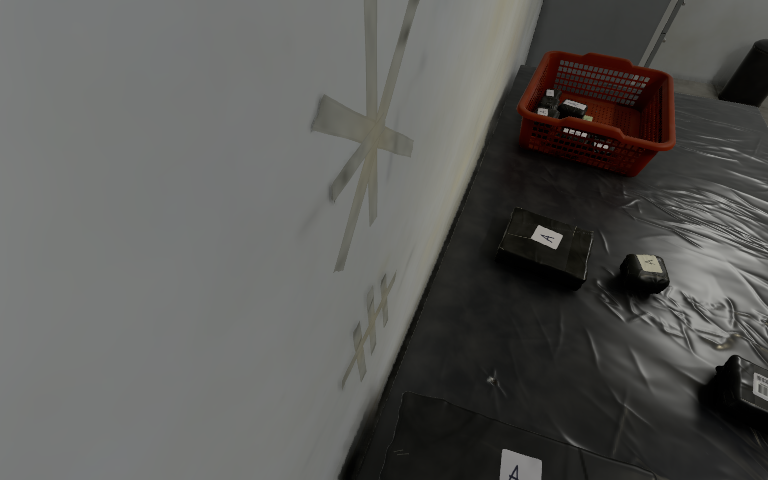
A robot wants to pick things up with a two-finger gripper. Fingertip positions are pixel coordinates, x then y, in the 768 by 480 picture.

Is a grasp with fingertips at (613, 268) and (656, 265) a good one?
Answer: Yes

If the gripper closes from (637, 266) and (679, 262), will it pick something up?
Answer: No

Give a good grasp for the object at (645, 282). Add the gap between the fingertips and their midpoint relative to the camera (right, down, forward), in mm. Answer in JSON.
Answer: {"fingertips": [[617, 259], [650, 298]], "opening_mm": 85, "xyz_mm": [431, 66, 663]}

